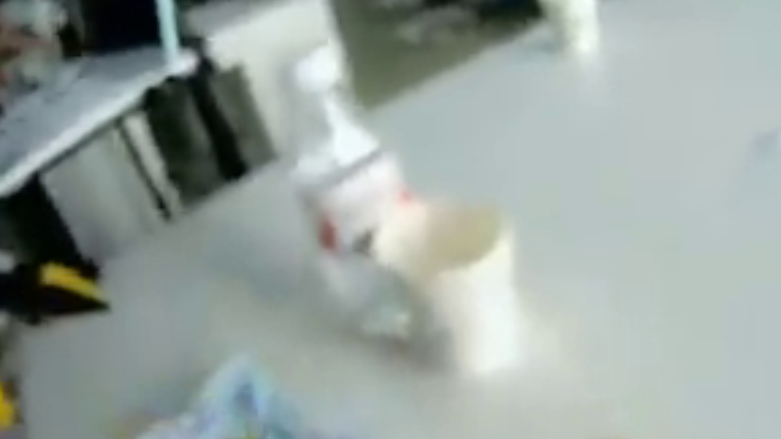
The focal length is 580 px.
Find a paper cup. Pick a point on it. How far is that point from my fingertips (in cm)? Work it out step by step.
Where the fingertips would meet: pixel (467, 435), depth ≈ 12.8 cm
Paper cup: pixel (475, 261), depth ≈ 26.1 cm
Ahead = object depth − fingertip depth = 26.1 − 12.8 = 13.3 cm
Right of the fingertips ≈ 1.4 cm
Down from the fingertips ≈ -2.7 cm
Total distance = √(ahead² + right² + down²) = √(13.3² + 1.4² + (-2.7)²) = 13.6 cm
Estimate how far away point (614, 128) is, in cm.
51.1
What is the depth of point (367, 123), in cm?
68.0
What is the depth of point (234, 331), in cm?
39.3
